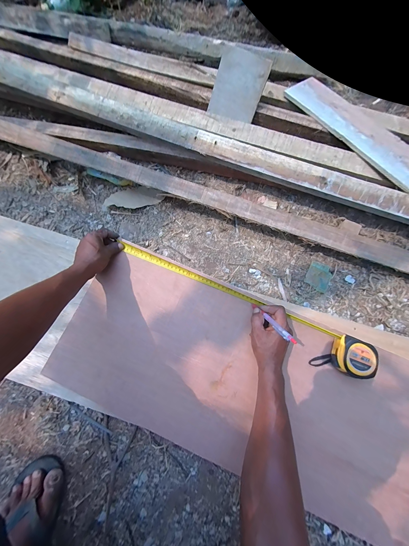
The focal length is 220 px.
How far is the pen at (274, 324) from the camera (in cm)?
43.2
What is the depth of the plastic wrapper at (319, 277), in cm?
57.4
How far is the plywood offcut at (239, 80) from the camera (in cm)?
61.1
